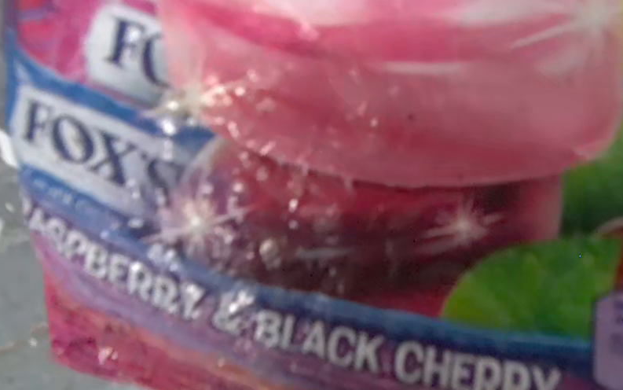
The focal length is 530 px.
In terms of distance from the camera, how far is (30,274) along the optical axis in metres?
0.121

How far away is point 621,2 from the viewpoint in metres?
0.052

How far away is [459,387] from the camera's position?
2.65 inches

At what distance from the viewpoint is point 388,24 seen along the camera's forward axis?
0.057m

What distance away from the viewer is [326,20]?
0.193ft

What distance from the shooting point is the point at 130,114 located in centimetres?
6.9

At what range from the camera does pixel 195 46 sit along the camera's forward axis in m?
0.064

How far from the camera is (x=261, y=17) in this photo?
2.39 inches
